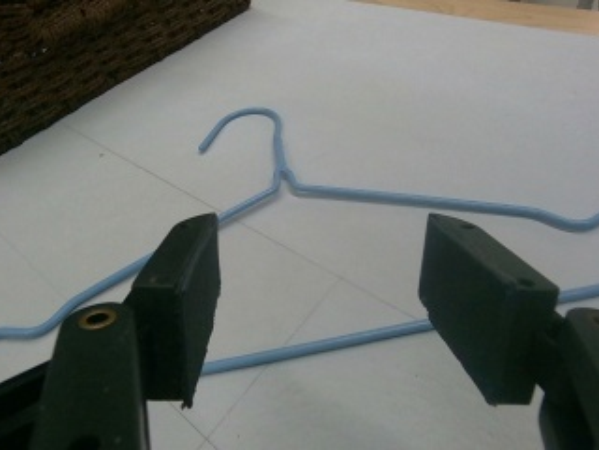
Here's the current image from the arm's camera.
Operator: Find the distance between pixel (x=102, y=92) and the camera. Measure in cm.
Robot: approximately 35.4 cm
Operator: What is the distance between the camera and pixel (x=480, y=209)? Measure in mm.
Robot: approximately 222 mm
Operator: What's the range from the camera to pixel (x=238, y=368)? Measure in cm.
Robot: approximately 17.6 cm
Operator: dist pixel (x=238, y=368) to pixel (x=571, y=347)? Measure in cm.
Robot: approximately 13.8 cm
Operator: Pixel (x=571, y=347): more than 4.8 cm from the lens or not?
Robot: yes
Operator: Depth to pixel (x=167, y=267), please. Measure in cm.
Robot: approximately 7.4 cm
